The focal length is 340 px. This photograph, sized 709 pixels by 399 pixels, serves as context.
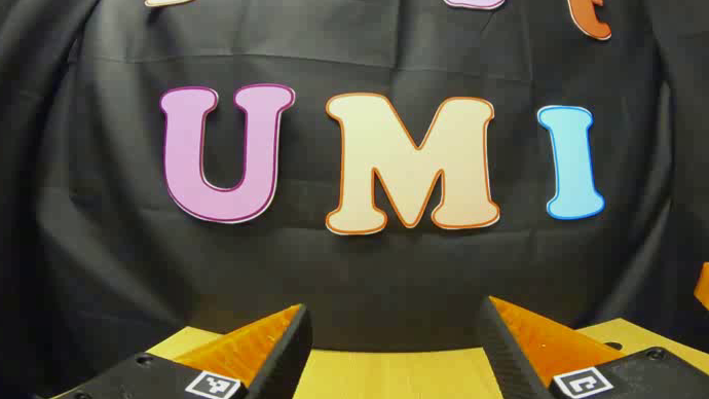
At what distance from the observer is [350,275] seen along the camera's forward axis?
65.3 centimetres

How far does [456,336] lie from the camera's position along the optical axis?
2.142ft

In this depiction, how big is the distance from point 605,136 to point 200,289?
101.8cm

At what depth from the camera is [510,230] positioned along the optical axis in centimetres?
62.8

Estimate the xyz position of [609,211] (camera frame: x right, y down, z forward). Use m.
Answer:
(0.593, 0.053, 0.604)

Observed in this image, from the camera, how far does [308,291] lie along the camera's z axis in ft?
2.166

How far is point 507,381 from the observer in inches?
3.67

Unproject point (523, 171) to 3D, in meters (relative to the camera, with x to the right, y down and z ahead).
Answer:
(0.350, -0.060, 0.617)

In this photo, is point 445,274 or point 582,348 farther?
point 445,274

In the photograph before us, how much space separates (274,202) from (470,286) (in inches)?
17.54

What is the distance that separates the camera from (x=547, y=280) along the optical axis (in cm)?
62.9

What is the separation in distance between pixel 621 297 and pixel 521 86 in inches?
26.64

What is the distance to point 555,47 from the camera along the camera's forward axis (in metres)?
0.597

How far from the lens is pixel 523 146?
0.614 metres

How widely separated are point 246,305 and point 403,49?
717 millimetres

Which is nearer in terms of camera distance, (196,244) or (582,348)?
(582,348)

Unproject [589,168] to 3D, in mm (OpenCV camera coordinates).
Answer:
(524, -66, 599)

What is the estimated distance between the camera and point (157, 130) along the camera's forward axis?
634 mm

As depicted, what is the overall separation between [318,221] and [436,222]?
0.233 meters

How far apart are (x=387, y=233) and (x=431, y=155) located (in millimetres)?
195

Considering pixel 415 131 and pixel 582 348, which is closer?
pixel 582 348
